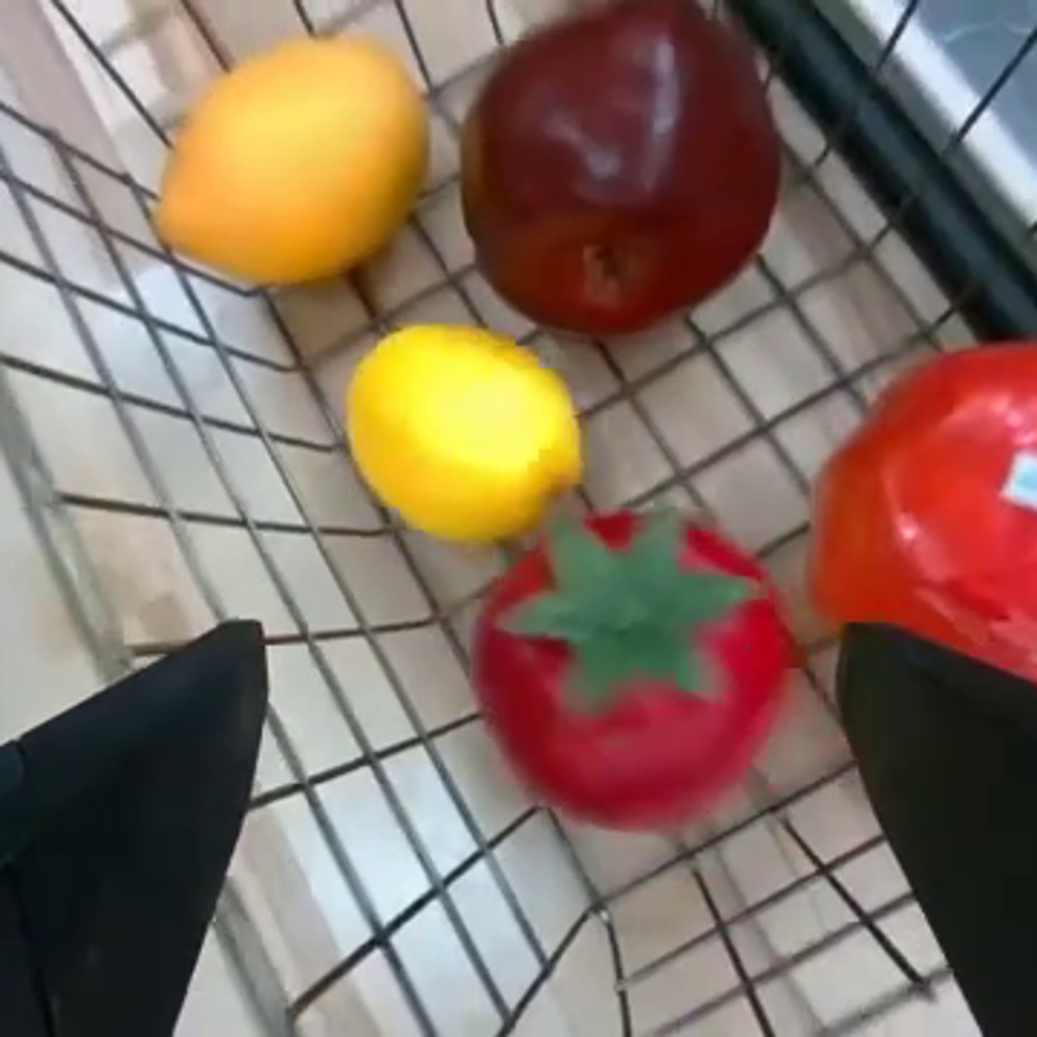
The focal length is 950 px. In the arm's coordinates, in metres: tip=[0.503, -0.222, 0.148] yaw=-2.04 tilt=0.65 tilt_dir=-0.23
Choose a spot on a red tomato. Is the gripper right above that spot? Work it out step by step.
Red tomato: pixel (635, 669)
Going straight down, the gripper lands at: (615, 713)
Error right in the picture ≈ 0.004 m
Error up in the picture ≈ 0.009 m
Picture right, in the arm's axes = (cos(yaw), sin(yaw)) = (cos(-2.04), sin(-2.04)) = (-0.452, -0.892)
Picture up, in the arm's axes = (-sin(yaw), cos(yaw)) = (0.892, -0.452)
Move = error right × picture right + error up × picture up = 0.004 × (-0.452, -0.892) + 0.009 × (0.892, -0.452) = (0.006, -0.008) m
Target = tip + move = (0.503, -0.222) + (0.006, -0.008) = (0.509, -0.230) m
Distance to move = √(0.006² + (-0.008)²) = 0.010 m
Lined up (within 0.02 m)? 0.010 < 0.02, so yes
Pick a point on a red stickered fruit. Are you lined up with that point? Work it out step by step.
Red stickered fruit: pixel (1024, 519)
Going straight down, the gripper lands at: (615, 713)
Error right in the picture ≈ 0.079 m
Error up in the picture ≈ 0.035 m
Picture right, in the arm's axes = (cos(yaw), sin(yaw)) = (cos(-2.04), sin(-2.04)) = (-0.452, -0.892)
Picture up, in the arm's axes = (-sin(yaw), cos(yaw)) = (0.892, -0.452)
Move = error right × picture right + error up × picture up = 0.079 × (-0.452, -0.892) + 0.035 × (0.892, -0.452) = (-0.004, -0.086) m
Target = tip + move = (0.503, -0.222) + (-0.004, -0.086) = (0.499, -0.308) m
Distance to move = √((-0.004)² + (-0.086)²) = 0.086 m
Lined up (within 0.02 m)? 0.086 ≥ 0.02, so no
